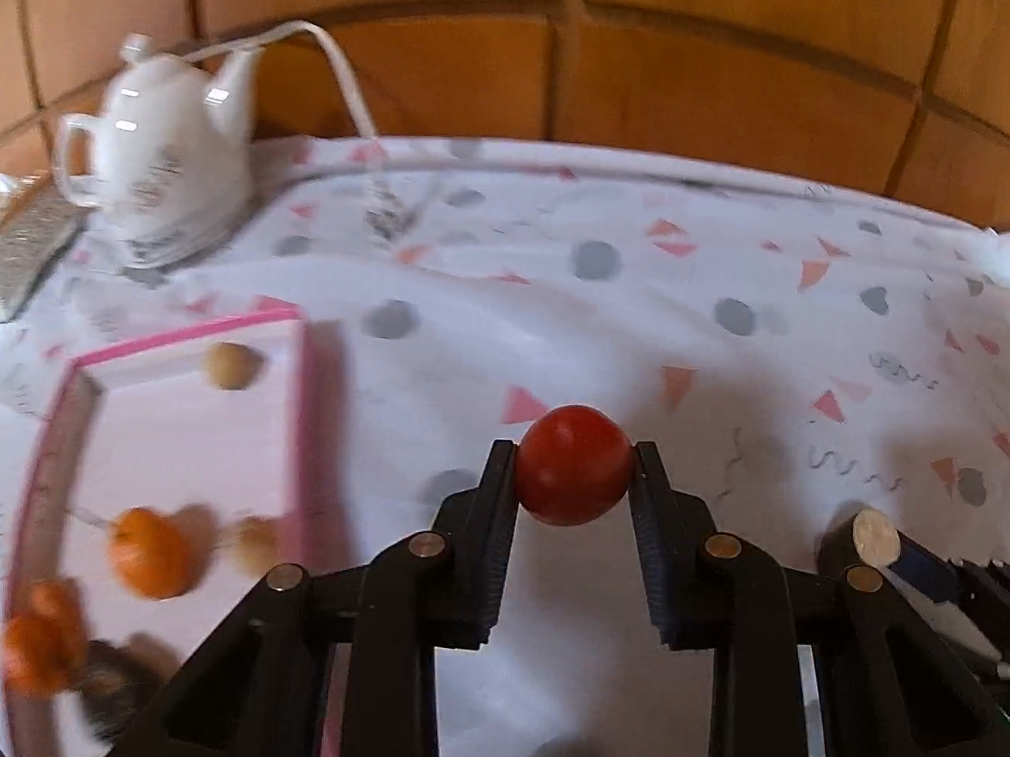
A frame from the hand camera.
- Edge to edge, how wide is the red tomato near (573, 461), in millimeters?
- 28mm
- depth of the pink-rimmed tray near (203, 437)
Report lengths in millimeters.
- 188mm
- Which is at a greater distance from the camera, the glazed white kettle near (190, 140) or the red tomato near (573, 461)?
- the glazed white kettle
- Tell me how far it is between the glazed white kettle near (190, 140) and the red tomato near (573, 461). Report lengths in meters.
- 0.362m
